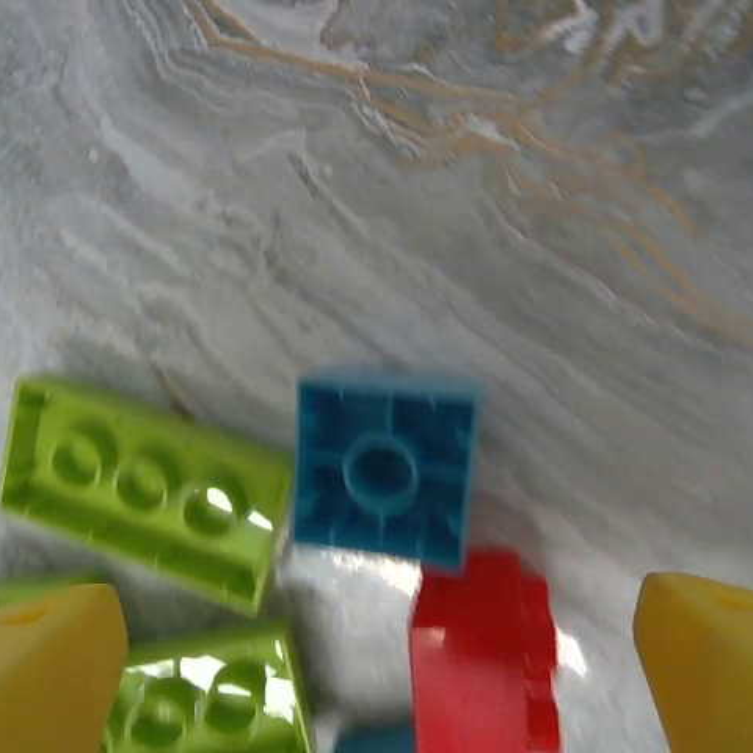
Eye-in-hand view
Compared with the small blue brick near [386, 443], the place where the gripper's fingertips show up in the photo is lower.
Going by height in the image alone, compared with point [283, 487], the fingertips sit lower.
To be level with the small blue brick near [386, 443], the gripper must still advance 1 in.
